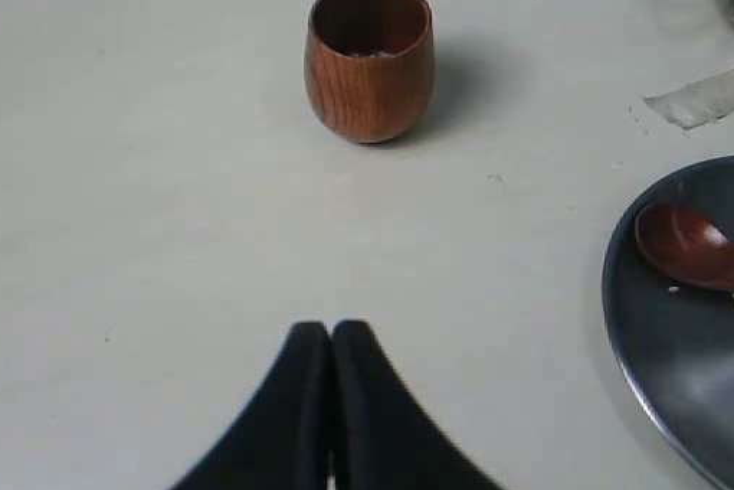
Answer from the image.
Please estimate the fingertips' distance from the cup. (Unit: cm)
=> 25.9 cm.
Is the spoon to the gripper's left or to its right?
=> Right.
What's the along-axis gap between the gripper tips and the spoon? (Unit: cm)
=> 23.1 cm.
